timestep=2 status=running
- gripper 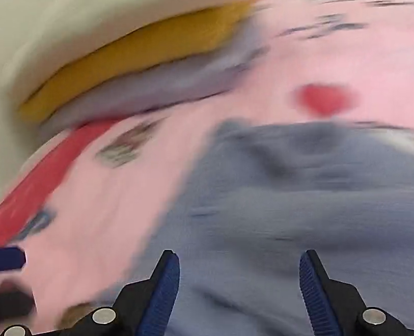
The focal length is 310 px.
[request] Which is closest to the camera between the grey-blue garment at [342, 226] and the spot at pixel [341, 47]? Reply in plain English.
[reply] The grey-blue garment at [342, 226] is the nearer one.
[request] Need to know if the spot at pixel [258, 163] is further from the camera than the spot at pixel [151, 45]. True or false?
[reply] False.
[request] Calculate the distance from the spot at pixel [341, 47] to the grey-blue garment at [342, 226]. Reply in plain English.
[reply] About 0.409 m.
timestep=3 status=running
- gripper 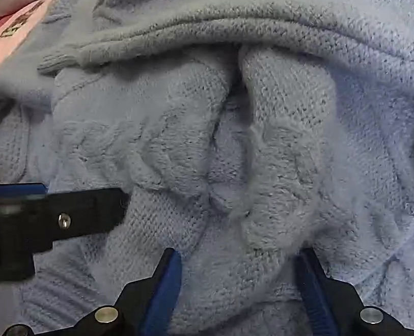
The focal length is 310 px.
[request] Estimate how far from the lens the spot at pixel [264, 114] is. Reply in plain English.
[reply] 0.105 m from the camera.
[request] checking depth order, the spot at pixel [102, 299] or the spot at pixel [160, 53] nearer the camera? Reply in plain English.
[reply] The spot at pixel [102, 299] is nearer the lens.
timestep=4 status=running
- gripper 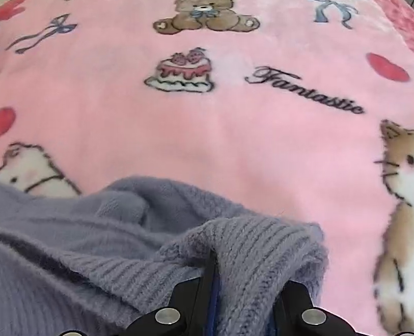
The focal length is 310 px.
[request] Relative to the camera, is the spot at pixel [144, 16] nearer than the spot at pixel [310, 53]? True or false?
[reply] False.
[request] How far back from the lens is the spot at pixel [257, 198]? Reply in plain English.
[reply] The depth is 0.289 m.
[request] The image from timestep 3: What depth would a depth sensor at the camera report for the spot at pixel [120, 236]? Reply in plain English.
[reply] 0.122 m from the camera.
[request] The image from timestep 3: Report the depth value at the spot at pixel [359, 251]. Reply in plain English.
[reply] Around 0.104 m.
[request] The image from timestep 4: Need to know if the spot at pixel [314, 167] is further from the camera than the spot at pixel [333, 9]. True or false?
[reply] False.
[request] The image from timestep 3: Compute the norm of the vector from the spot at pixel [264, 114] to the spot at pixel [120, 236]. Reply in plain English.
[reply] I get 0.074 m.
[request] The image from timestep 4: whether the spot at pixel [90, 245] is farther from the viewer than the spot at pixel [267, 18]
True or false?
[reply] False.
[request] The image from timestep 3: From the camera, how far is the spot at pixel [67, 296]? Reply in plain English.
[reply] The depth is 0.128 m.
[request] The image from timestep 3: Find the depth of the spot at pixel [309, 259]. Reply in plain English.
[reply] 0.101 m.
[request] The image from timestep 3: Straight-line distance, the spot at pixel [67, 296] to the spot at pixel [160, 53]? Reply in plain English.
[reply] About 0.127 m apart.
